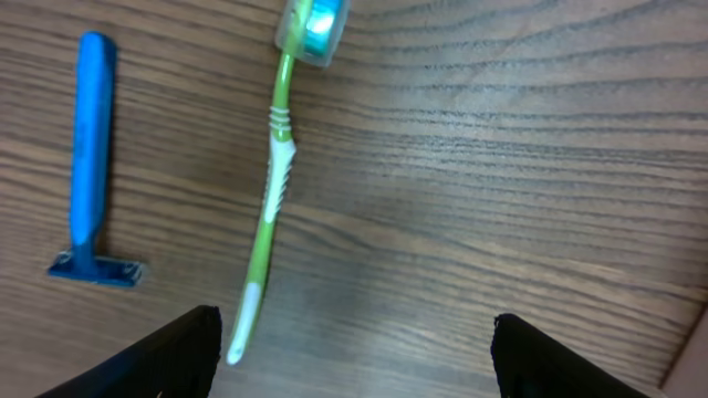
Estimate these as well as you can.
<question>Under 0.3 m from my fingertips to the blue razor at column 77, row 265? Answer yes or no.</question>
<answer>Yes</answer>
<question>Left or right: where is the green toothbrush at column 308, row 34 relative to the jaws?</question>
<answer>Left</answer>
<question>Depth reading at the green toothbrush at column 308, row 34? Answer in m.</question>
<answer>Roughly 0.143 m</answer>
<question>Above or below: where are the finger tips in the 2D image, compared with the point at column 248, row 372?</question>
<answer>Above</answer>
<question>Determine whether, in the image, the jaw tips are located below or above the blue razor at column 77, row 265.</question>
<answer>Below</answer>
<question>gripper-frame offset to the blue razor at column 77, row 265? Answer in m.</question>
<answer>Left: 0.128 m, down: 0.028 m and forward: 0.064 m</answer>
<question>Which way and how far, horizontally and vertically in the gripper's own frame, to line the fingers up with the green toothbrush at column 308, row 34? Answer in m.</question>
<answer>Left: 0.018 m and up: 0.069 m</answer>
